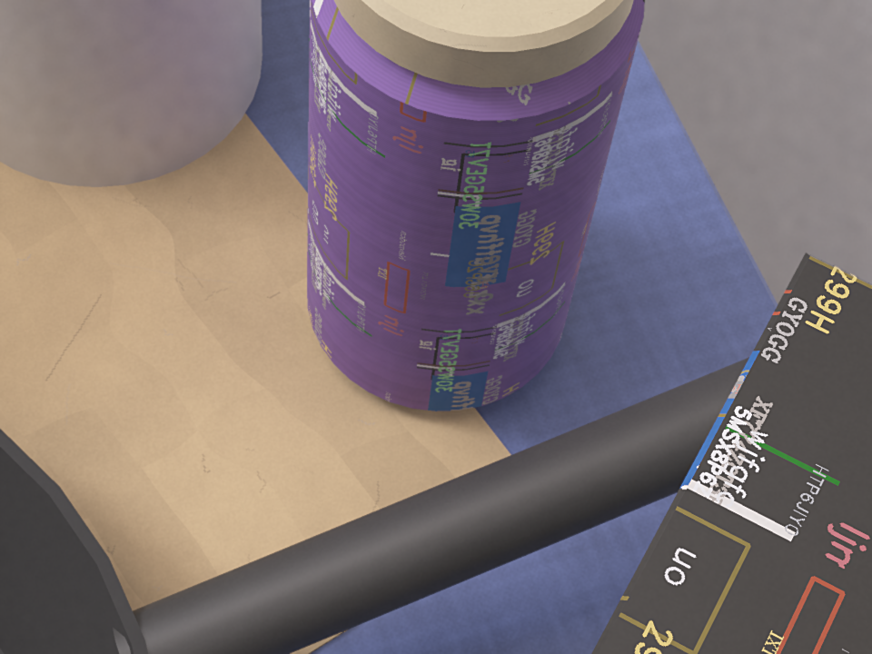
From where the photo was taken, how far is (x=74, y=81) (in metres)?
0.459

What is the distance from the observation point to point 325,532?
1.315ft

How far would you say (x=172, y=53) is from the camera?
0.461 meters

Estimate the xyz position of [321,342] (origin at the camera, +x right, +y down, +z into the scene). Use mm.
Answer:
(-30, 4, 471)

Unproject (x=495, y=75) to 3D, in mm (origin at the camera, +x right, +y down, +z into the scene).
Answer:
(12, -49, 349)

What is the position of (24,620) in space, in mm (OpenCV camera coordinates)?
(-95, 68, 419)

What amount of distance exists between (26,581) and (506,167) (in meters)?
0.148

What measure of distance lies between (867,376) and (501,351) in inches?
8.33

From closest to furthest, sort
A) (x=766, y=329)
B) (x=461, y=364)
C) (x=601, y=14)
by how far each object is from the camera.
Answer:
(x=766, y=329) < (x=601, y=14) < (x=461, y=364)

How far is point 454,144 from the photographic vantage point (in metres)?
0.365

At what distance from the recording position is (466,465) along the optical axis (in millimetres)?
464

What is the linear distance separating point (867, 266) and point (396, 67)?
0.807 metres

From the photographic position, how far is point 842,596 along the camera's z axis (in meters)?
0.220

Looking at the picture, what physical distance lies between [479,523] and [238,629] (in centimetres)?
5.7

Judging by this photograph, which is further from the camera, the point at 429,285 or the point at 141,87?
the point at 141,87

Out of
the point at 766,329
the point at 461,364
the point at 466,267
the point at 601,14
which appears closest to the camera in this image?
the point at 766,329

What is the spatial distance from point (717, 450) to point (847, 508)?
18 millimetres

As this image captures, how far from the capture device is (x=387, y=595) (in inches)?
15.48

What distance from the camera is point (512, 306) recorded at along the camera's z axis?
0.426 meters

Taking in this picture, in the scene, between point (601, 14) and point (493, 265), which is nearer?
point (601, 14)

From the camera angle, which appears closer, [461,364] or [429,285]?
[429,285]

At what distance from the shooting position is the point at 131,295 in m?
0.483

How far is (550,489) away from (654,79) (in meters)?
0.180
